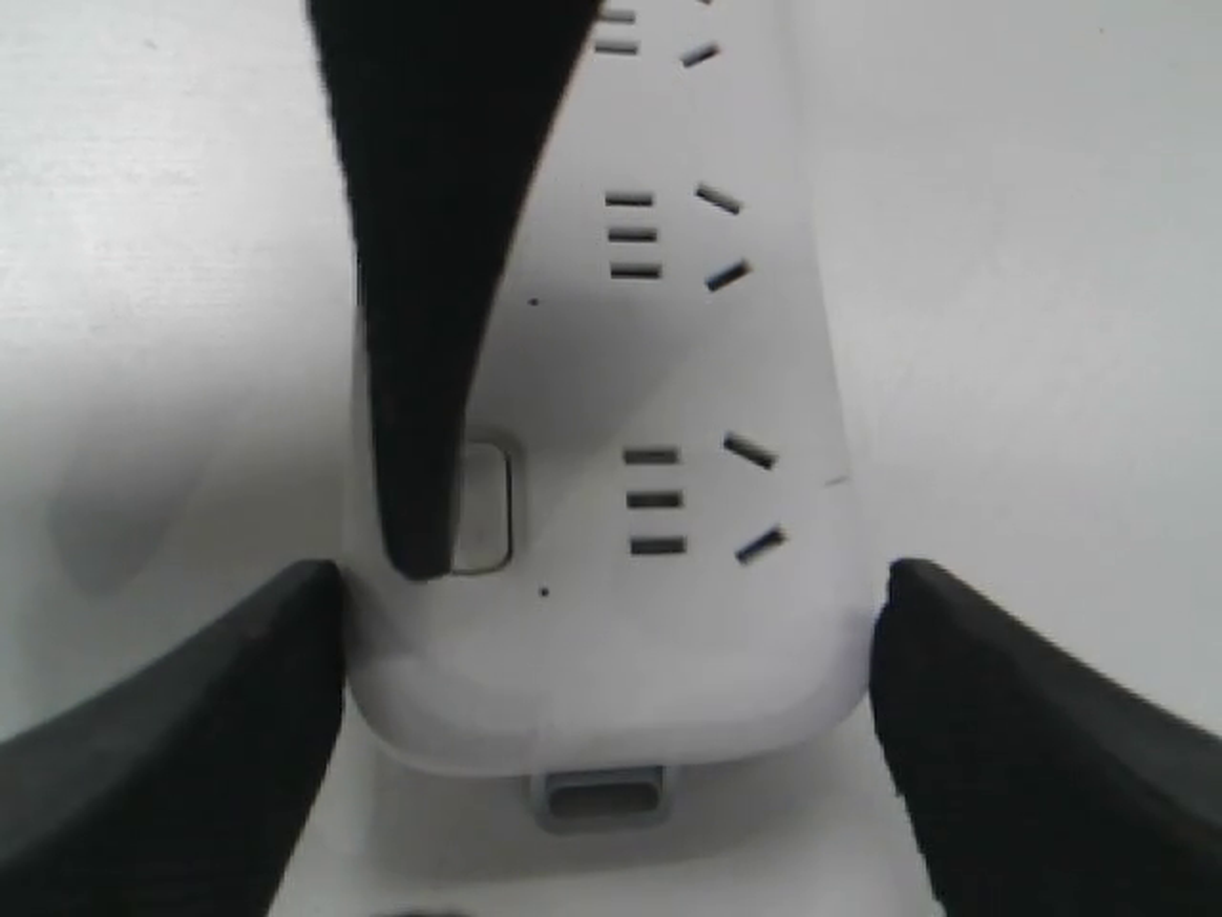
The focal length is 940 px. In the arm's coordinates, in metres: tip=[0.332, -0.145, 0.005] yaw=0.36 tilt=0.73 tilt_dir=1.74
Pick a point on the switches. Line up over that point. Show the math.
Switches: pixel (482, 505)
Spot straight below the gripper: (620, 666)
Offset right in the image ≈ -0.019 m
Offset up in the image ≈ 0.021 m
Image right, in the arm's axes = (cos(yaw), sin(yaw)) = (cos(0.36), sin(0.36)) = (0.936, 0.352)
Image up, in the arm's axes = (-sin(yaw), cos(yaw)) = (-0.352, 0.936)
Move = offset right × image right + offset up × image up = -0.019 × (0.936, 0.352) + 0.021 × (-0.352, 0.936) = (-0.025, 0.013) m
Goal = tip + move = (0.332, -0.145) + (-0.025, 0.013) = (0.307, -0.132) m
Length of the move = √((-0.025)² + 0.013²) = 0.028 m
Lined up before moving (within 0.02 m)? 0.028 ≥ 0.02, so no
